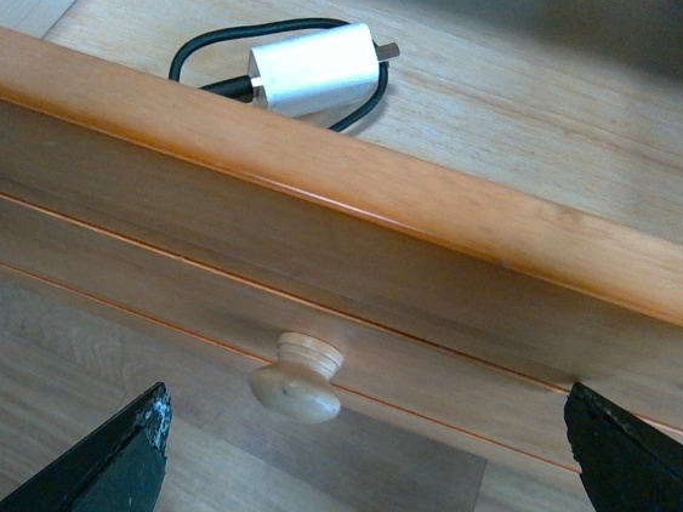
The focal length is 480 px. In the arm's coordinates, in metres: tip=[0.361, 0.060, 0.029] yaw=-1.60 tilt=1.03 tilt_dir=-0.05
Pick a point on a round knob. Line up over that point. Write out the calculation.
Round knob: at (296, 379)
Spot straight below the gripper: (354, 404)
Offset right in the picture ≈ -0.013 m
Offset up in the picture ≈ 0.004 m
Picture right, in the arm's axes = (cos(yaw), sin(yaw)) = (cos(-1.60), sin(-1.60)) = (-0.029, -1.000)
Picture up, in the arm's axes = (-sin(yaw), cos(yaw)) = (1.000, -0.029)
Move = offset right * picture right + offset up * picture up = -0.013 * (-0.029, -1.000) + 0.004 * (1.000, -0.029) = (0.004, 0.013) m
Goal = tip + move = (0.361, 0.060) + (0.004, 0.013) = (0.365, 0.073) m
Length of the move = sqrt(0.004^2 + 0.013^2) = 0.014 m
Already lined up (within 0.02 m)? 0.014 < 0.02, so yes
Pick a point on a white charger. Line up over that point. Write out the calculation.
White charger: at (311, 69)
Spot straight below the gripper: (354, 404)
Offset right in the picture ≈ -0.013 m
Offset up in the picture ≈ 0.123 m
Picture right, in the arm's axes = (cos(yaw), sin(yaw)) = (cos(-1.60), sin(-1.60)) = (-0.029, -1.000)
Picture up, in the arm's axes = (-sin(yaw), cos(yaw)) = (1.000, -0.029)
Move = offset right * picture right + offset up * picture up = -0.013 * (-0.029, -1.000) + 0.123 * (1.000, -0.029) = (0.123, 0.009) m
Goal = tip + move = (0.361, 0.060) + (0.123, 0.009) = (0.484, 0.069) m
Length of the move = sqrt(0.123^2 + 0.009^2) = 0.123 m
Already lined up (within 0.02 m)? 0.123 >= 0.02, so no
